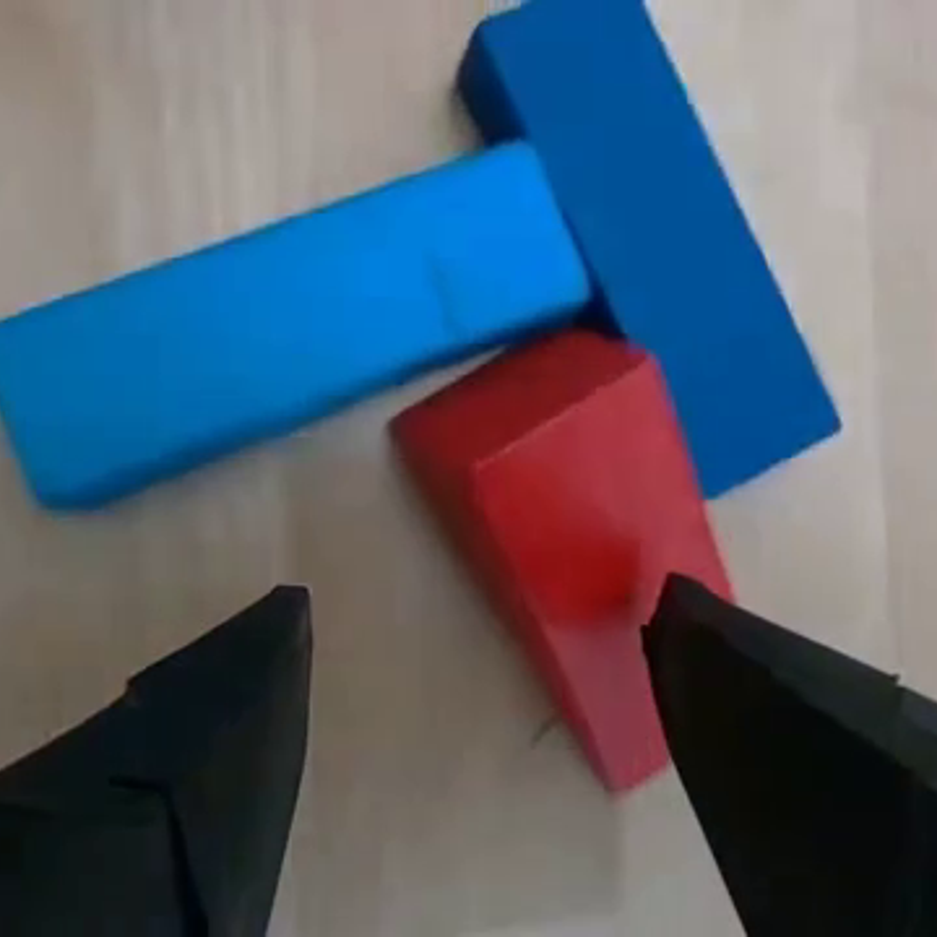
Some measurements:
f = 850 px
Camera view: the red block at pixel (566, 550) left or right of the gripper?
right
